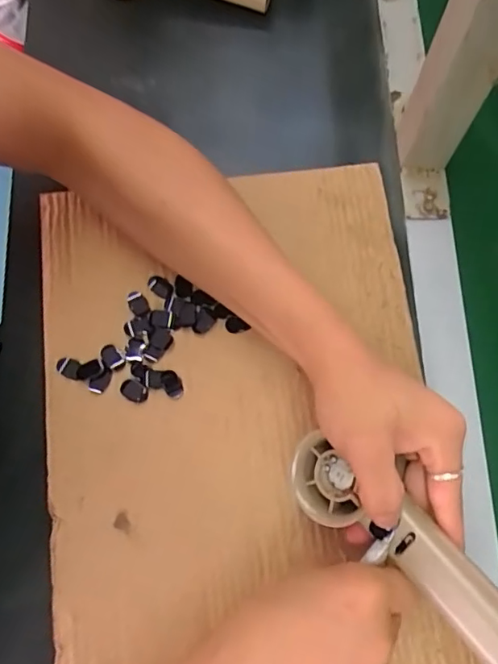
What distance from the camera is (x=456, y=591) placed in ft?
0.861

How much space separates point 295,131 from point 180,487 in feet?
1.125

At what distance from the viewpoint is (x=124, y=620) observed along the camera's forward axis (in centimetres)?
32.9

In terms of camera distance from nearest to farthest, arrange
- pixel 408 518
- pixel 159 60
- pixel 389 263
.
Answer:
pixel 408 518 < pixel 389 263 < pixel 159 60

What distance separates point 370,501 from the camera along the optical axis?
0.273 metres

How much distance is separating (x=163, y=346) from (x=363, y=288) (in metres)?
0.155

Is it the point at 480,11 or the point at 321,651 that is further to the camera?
the point at 480,11

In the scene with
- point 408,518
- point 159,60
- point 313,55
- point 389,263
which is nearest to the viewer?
point 408,518

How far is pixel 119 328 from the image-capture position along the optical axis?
0.394 m

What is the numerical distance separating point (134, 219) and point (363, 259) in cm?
17.0

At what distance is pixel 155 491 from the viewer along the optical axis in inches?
14.15

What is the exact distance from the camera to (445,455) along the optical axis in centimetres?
27.8

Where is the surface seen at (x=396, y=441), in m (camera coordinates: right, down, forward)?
(0.084, 0.062, 0.283)

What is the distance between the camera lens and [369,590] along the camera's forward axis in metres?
0.266

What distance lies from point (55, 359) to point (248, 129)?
29.5 cm

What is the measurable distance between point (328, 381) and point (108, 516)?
179 mm

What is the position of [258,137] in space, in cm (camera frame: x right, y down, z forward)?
(1.1, -19.1, 52.9)

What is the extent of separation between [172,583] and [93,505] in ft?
0.246

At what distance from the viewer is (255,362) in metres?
0.383

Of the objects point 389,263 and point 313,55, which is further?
point 313,55

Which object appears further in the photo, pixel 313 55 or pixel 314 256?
pixel 313 55

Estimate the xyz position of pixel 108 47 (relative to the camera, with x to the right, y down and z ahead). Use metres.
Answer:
(-0.129, -0.265, 0.523)

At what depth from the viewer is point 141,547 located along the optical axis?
347mm
